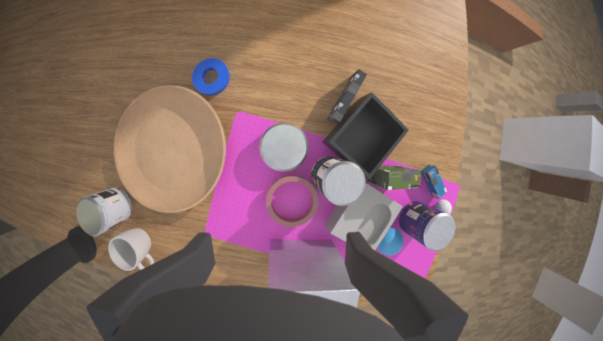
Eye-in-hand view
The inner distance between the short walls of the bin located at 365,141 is 10.2 centimeters.
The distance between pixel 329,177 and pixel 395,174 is 11.9 centimeters.
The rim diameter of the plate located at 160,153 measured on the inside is 22.9 centimeters.
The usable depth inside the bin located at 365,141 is 5.8 centimeters.
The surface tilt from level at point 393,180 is 0°.
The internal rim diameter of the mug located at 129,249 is 6.5 centimeters.
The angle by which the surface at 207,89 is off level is 1°.
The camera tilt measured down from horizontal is 82°.
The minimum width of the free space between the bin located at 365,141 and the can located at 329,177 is 0.4 centimeters.
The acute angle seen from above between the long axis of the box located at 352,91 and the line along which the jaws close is 59°.
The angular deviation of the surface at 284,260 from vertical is 0°.
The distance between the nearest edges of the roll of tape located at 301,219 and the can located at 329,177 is 0.4 centimeters.
